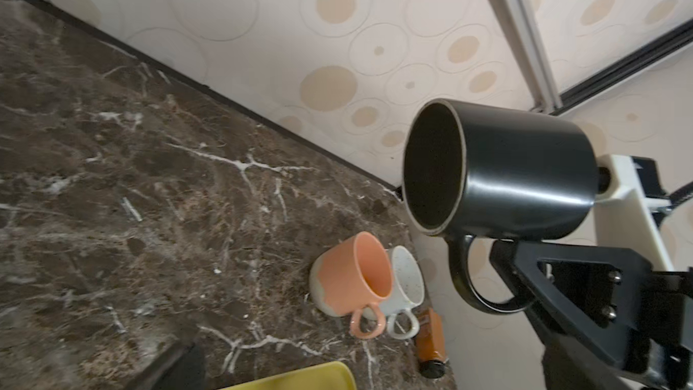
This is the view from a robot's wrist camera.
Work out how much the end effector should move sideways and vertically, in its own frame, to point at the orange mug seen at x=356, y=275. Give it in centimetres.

2.1 cm left, 22.9 cm down

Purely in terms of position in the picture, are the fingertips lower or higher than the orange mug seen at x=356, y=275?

lower

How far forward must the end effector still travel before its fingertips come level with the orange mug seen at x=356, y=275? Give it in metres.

approximately 0.271 m

